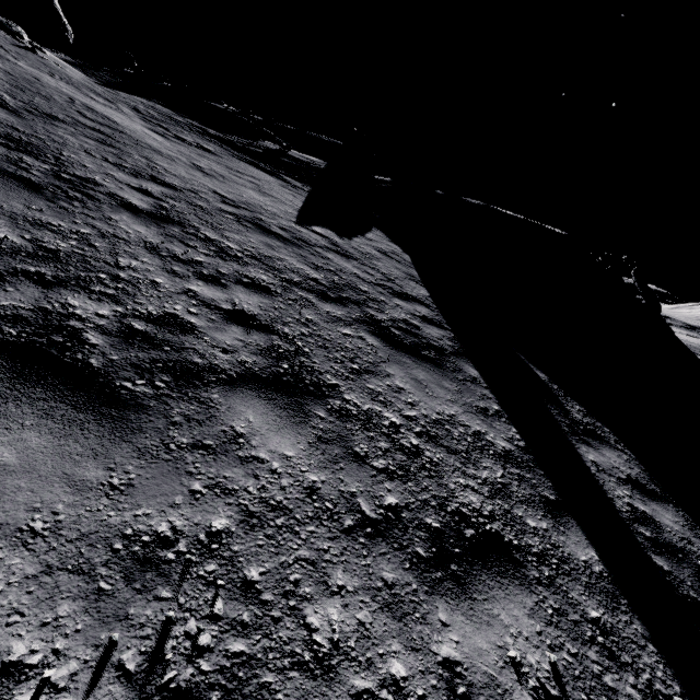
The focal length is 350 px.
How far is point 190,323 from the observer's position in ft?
11.9

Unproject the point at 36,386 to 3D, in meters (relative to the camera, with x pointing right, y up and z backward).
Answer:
(-2.07, -0.24, -2.32)

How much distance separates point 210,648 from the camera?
5.28 ft

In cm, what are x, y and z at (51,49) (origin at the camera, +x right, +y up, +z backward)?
(-1610, 1622, -1891)

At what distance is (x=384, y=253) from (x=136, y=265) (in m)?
7.72

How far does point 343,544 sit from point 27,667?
5.05 feet

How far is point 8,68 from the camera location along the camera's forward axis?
9.54 meters

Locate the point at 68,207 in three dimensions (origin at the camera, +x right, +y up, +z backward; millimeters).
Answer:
(-3734, 1893, -4641)

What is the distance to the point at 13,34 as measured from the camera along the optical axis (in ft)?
42.9

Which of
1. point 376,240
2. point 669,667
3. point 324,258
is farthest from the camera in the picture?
point 376,240

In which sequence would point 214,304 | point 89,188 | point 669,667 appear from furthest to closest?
point 89,188 > point 214,304 > point 669,667

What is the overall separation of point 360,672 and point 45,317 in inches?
132

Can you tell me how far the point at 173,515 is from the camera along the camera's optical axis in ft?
6.59

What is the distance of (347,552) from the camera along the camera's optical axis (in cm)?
227

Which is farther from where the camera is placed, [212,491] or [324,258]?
[324,258]

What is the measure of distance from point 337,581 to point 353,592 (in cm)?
11

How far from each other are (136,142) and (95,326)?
29.2 feet

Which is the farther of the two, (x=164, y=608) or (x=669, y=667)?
(x=669, y=667)

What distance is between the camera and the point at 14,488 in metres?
1.80

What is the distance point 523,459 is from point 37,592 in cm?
433

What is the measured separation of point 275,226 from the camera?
26.5 feet

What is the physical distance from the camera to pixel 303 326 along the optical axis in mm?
4625

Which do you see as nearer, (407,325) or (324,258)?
(407,325)
